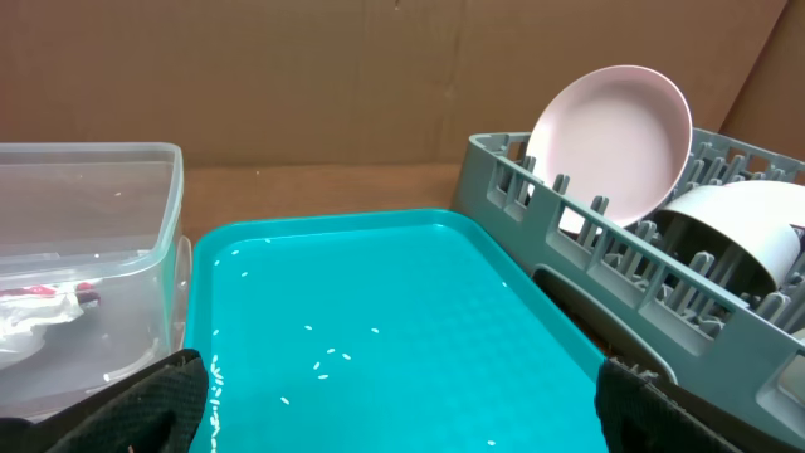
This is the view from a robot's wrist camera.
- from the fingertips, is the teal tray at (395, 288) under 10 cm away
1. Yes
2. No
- 2
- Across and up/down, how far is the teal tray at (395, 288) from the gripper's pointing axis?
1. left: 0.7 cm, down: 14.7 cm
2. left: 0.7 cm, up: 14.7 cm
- 1
